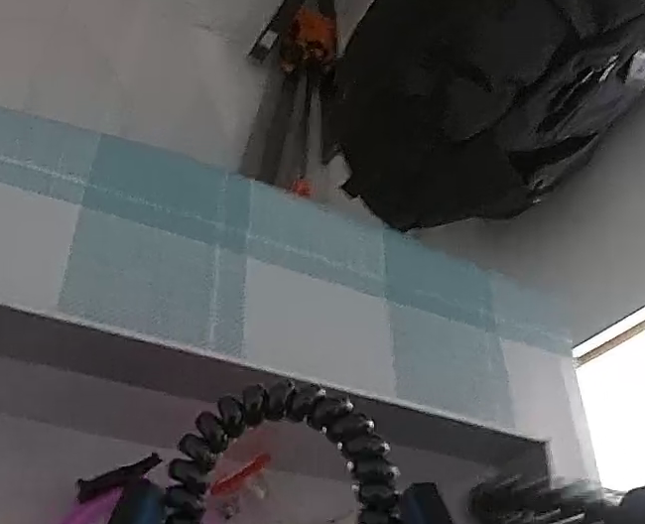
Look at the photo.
In this image, the depth of the point at 38,152 is roughly 223 mm.
In this image, the depth of the point at 15,84 is roughly 788 mm.
In this image, the depth of the point at 402,463 is roughly 196 mm.
In this image, the depth of the point at 163,44 is roughly 1015 mm.
In this image, the depth of the point at 249,266 is roughly 250 mm.
